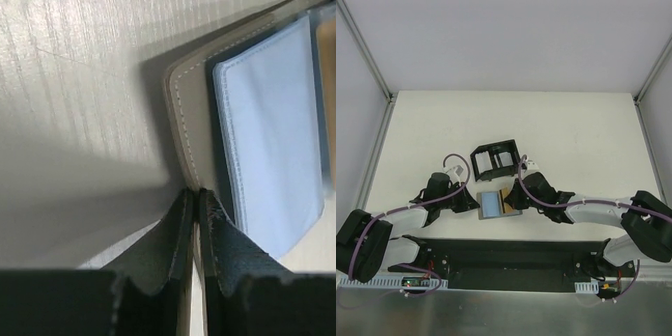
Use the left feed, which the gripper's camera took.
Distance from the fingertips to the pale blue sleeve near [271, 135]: 4 centimeters.
